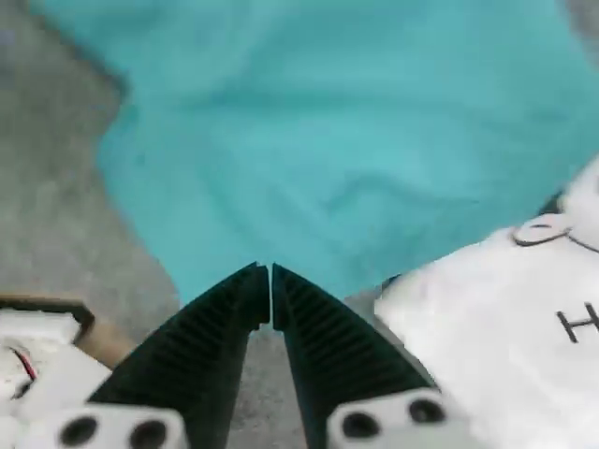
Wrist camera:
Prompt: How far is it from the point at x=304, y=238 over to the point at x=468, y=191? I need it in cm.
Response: Taking depth into account, the point at x=304, y=238 and the point at x=468, y=191 are 8.1 centimetres apart.

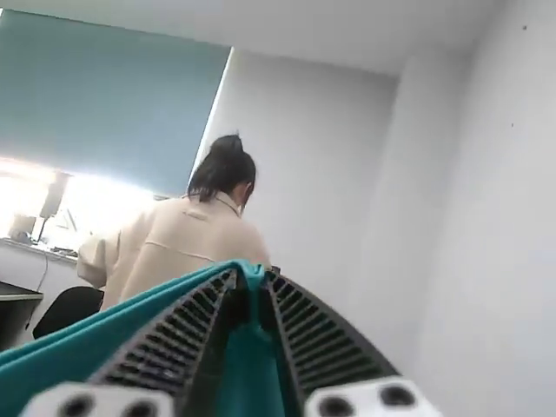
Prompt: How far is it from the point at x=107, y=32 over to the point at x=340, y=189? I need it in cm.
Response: Taking depth into account, the point at x=107, y=32 and the point at x=340, y=189 are 220.8 centimetres apart.

